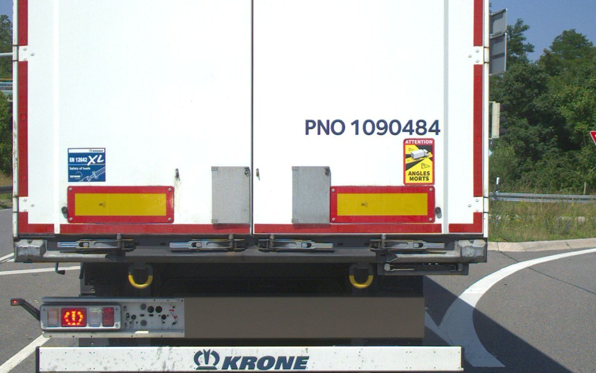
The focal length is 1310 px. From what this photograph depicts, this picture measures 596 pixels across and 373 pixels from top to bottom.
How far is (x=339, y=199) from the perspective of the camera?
7.02 metres

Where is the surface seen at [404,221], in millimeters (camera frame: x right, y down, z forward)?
(570, 187, 7002)

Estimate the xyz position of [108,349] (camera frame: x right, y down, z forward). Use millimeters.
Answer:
(-1359, 1157, 9353)

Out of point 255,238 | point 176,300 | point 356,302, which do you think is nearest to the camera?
point 255,238

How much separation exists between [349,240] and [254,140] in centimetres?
81

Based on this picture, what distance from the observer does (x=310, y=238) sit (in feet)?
22.9

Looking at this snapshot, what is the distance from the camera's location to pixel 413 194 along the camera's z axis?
7.03 metres

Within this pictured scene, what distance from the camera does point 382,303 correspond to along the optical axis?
940 cm

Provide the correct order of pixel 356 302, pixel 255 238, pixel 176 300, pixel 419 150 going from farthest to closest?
1. pixel 176 300
2. pixel 356 302
3. pixel 419 150
4. pixel 255 238

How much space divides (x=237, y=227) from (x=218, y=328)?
570mm

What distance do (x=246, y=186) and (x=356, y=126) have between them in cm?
71

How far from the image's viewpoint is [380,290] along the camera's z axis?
375 inches

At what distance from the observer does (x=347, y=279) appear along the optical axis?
898 cm

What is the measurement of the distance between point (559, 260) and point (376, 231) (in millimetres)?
15593

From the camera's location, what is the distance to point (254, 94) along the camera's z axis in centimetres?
737

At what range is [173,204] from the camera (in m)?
6.97

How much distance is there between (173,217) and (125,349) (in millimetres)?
2578

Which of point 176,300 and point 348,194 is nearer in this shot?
point 348,194

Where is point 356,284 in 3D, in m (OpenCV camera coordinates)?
(0.40, 0.66, 8.95)

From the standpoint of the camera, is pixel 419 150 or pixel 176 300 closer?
pixel 419 150

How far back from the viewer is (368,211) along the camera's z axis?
6964 millimetres

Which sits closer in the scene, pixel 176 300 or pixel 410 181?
pixel 410 181

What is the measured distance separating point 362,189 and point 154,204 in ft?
3.92
